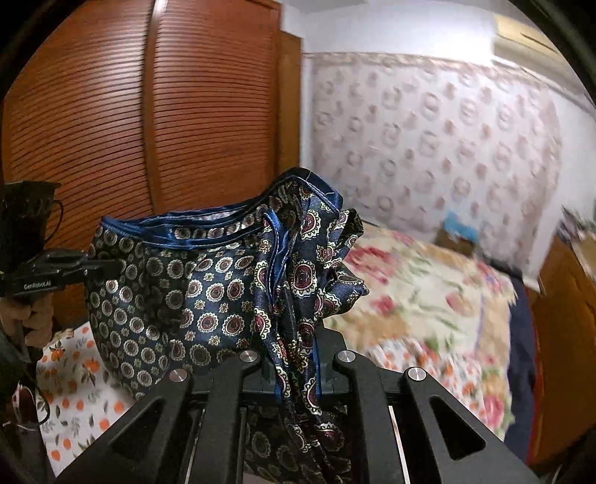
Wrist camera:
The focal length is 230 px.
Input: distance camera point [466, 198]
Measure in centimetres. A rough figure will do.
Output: Approximately 131 centimetres.
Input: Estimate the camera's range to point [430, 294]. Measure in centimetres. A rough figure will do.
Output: Approximately 77 centimetres.
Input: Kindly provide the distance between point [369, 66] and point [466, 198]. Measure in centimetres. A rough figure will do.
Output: Approximately 125 centimetres.
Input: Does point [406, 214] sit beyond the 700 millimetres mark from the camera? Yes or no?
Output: Yes.
